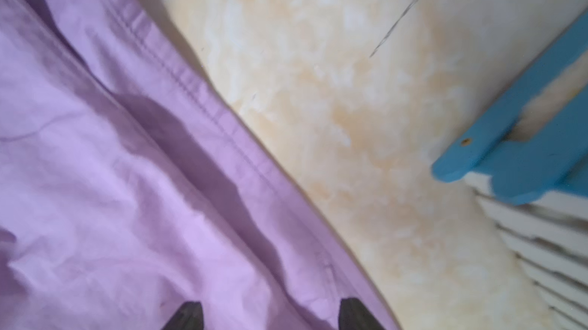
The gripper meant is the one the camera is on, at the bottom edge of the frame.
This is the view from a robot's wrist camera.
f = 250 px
lateral correction for the puckered lilac cloth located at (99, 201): left
the crib L-R distance from jaws: right by 12 cm
end effector approach distance the crib: 3 cm
